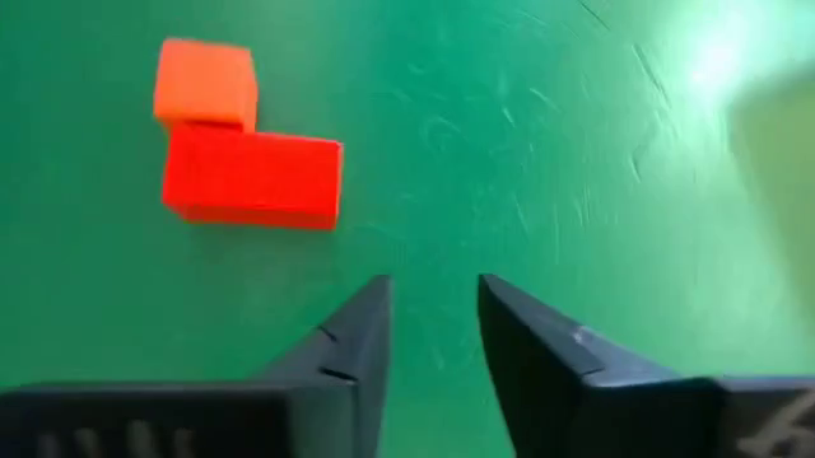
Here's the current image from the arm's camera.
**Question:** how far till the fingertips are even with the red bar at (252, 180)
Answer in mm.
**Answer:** 38 mm

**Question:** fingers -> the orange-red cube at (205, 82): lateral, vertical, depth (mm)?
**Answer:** left by 78 mm, up by 53 mm and forward by 52 mm

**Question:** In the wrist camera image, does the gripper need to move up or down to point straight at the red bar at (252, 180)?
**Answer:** up

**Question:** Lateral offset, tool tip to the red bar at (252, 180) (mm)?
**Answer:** left by 61 mm

